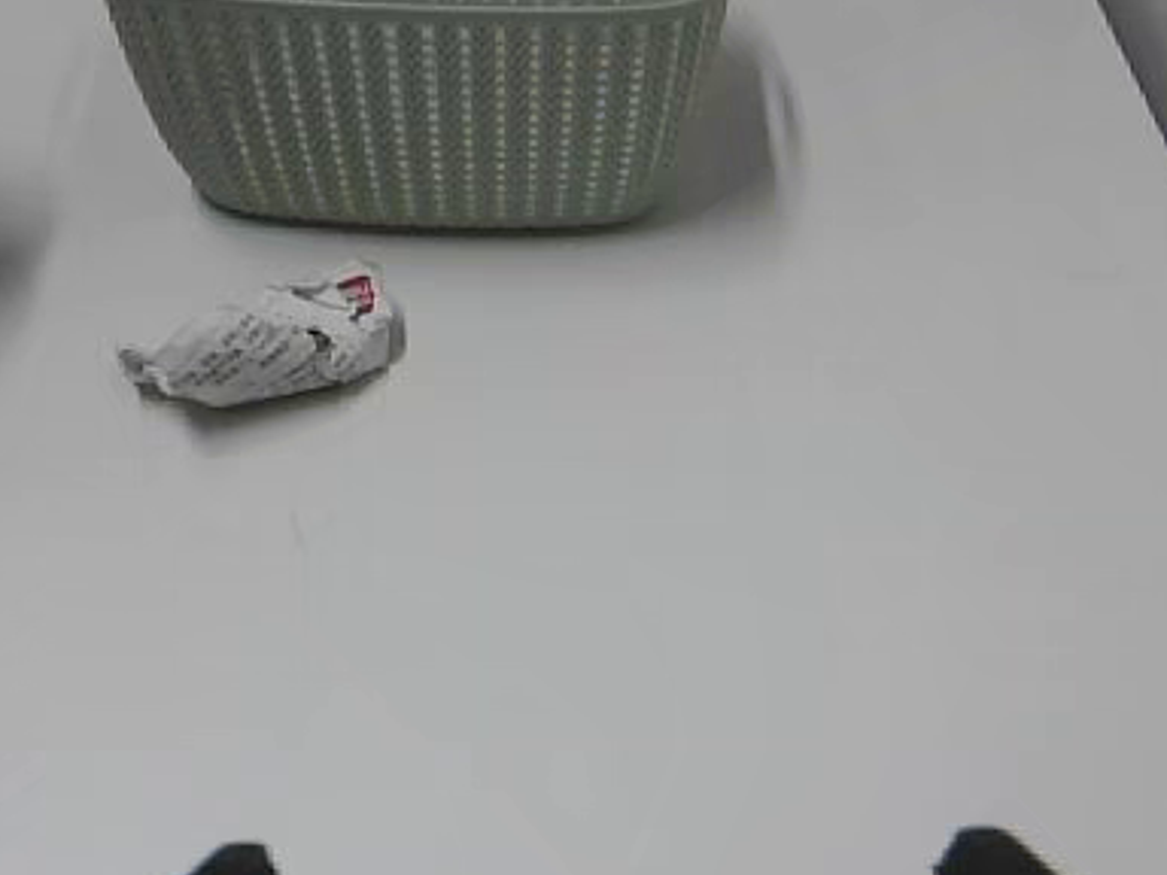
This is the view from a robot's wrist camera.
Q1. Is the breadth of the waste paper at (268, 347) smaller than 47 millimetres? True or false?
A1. true

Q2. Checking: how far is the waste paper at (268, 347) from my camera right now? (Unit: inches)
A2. approximately 17.5 inches

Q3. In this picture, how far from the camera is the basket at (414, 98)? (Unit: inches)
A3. approximately 18.3 inches

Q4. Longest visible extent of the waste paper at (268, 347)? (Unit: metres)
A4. approximately 0.084 metres

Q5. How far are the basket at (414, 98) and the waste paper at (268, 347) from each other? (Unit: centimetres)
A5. approximately 9.2 centimetres

